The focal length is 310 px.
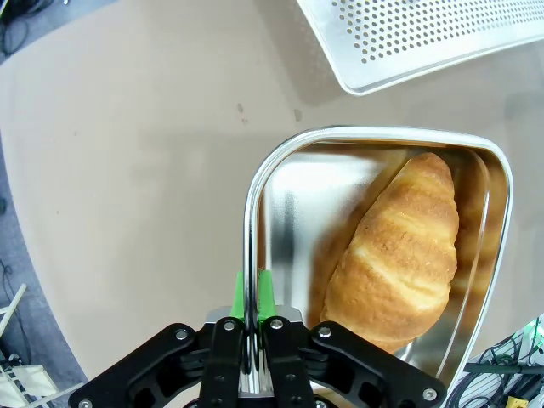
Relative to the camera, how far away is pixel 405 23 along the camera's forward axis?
10.51 inches

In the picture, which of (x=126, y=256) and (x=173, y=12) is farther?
(x=126, y=256)

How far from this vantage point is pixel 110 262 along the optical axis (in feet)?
1.055

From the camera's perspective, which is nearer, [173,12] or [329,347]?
[329,347]

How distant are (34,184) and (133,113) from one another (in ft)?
0.522

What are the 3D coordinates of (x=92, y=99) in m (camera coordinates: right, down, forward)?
(-0.190, -0.121, 0.286)

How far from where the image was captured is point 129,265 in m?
0.323

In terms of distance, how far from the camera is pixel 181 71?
28.5cm

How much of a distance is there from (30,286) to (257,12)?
168.0cm

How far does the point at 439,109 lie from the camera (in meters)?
0.297

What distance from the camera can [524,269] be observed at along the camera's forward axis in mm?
343

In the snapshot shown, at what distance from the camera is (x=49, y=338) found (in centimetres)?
131.6

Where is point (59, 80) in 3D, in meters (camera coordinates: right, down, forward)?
(-0.239, -0.151, 0.279)

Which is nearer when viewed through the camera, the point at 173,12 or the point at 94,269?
the point at 173,12

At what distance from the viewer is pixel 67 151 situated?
29.6 centimetres

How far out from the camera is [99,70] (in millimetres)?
280

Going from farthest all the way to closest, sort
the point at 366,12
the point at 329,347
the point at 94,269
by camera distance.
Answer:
the point at 94,269, the point at 366,12, the point at 329,347

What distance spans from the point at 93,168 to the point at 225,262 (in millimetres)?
179

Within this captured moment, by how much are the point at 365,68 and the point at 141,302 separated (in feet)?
1.172

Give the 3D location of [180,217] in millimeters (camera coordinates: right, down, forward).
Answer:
(-89, 7, 314)

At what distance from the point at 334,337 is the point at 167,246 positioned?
0.256 meters

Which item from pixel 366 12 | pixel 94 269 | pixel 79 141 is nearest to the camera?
pixel 366 12

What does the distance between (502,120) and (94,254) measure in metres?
0.529
